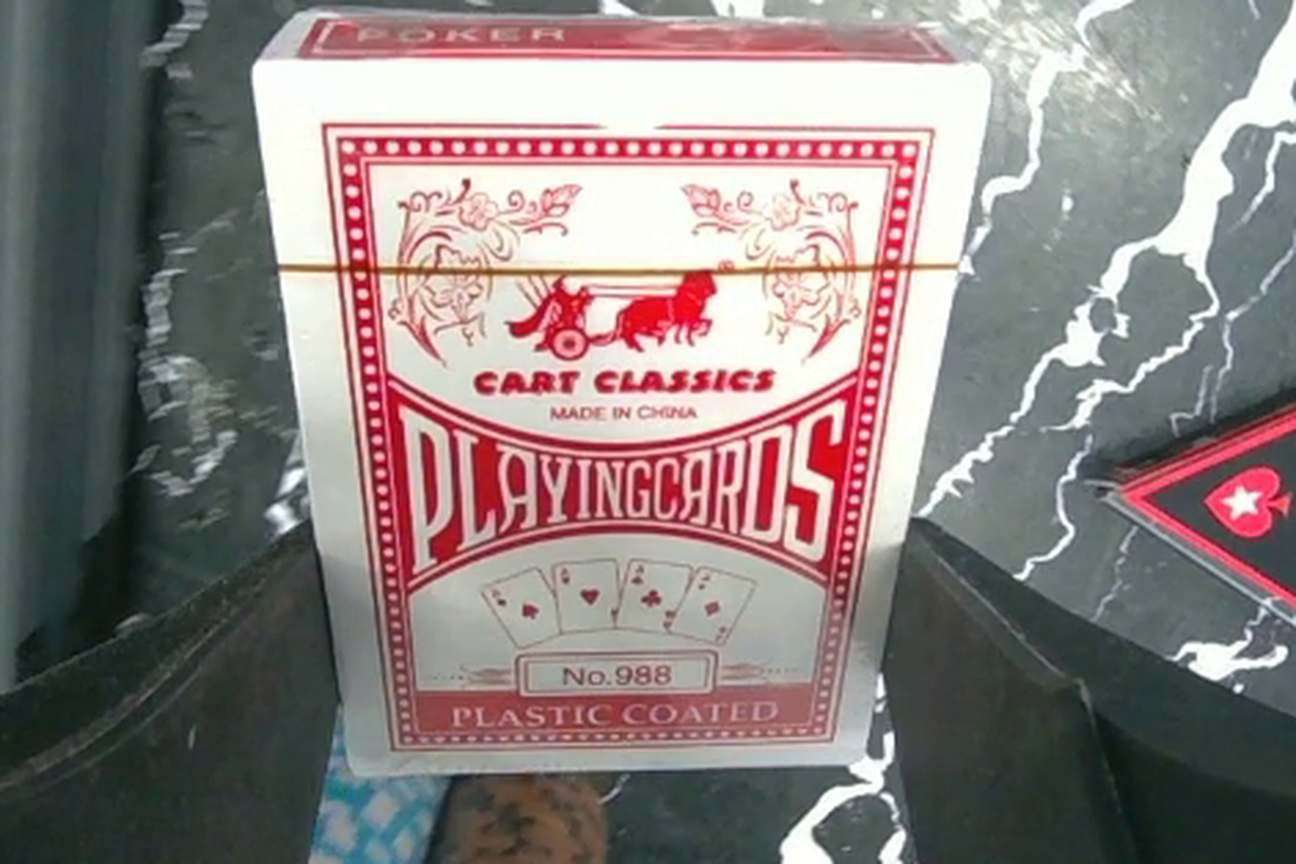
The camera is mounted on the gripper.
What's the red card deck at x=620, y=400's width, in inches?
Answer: Best guess: 2.5 in.
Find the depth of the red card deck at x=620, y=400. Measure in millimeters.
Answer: Close to 121 mm.
